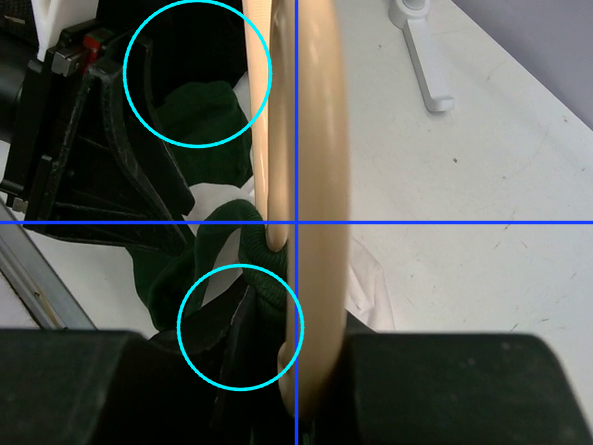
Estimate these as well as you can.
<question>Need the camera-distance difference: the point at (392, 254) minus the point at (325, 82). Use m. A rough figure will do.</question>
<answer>0.40 m</answer>
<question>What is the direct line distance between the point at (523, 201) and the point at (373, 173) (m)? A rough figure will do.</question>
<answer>0.22 m</answer>
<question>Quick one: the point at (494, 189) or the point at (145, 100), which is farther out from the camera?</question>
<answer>The point at (494, 189)</answer>
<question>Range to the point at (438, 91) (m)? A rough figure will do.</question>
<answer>0.51 m</answer>
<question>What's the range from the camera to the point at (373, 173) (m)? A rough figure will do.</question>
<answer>0.48 m</answer>
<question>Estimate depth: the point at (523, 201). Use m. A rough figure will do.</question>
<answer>0.50 m</answer>
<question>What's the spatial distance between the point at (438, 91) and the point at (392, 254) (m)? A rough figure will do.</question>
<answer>0.25 m</answer>
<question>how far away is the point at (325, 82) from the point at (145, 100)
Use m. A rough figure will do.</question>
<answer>0.21 m</answer>
